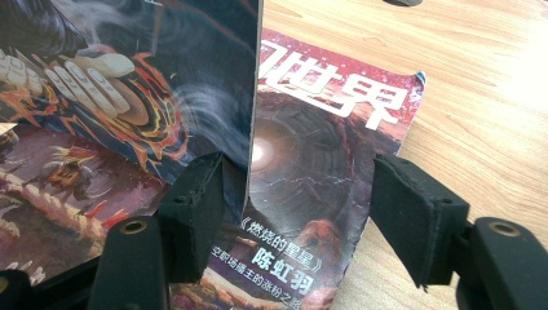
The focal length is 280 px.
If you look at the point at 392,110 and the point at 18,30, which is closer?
the point at 18,30

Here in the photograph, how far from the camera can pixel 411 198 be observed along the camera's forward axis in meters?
0.076

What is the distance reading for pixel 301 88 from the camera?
0.176 meters

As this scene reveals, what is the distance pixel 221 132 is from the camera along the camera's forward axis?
0.100 meters

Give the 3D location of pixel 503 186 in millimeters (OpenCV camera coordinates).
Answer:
(140, 19, 169)

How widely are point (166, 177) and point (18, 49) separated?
0.074m

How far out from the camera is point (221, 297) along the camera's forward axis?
0.107m

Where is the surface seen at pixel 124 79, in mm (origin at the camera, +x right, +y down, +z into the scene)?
(-54, -27, 102)

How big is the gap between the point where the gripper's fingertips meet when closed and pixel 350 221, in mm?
37

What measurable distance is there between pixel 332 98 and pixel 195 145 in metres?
0.100

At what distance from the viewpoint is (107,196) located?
0.129 m

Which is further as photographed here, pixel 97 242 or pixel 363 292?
pixel 363 292

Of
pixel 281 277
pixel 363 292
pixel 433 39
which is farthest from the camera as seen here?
pixel 433 39

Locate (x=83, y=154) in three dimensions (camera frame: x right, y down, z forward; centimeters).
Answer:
(-9.6, 0.0, 14.1)

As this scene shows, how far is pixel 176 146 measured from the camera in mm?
118

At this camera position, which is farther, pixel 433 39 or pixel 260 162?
pixel 433 39

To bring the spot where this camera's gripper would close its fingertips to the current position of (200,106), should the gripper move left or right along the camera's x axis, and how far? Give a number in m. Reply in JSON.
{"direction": "left", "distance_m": 0.034}

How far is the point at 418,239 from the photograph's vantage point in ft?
0.242

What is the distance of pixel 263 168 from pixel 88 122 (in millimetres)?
85

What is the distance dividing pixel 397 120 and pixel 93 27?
0.147 meters

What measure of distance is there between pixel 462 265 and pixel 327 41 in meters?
0.222

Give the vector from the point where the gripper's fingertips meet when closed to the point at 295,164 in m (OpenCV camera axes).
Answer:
(0.002, -0.001, 0.031)

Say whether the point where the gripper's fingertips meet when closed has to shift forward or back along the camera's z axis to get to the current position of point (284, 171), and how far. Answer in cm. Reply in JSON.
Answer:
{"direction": "forward", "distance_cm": 2.9}

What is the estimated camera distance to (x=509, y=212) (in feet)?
0.523

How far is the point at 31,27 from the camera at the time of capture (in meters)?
0.096

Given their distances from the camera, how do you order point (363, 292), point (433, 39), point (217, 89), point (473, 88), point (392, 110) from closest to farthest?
point (217, 89), point (363, 292), point (392, 110), point (473, 88), point (433, 39)

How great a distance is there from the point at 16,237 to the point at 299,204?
122mm
